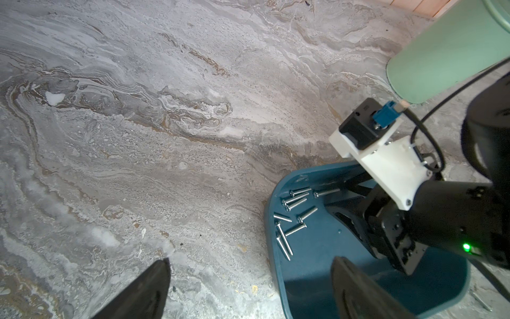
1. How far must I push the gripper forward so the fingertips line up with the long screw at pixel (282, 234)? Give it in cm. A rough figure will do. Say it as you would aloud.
eleven centimetres
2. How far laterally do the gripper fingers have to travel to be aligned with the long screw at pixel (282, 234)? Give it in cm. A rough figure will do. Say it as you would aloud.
right by four centimetres
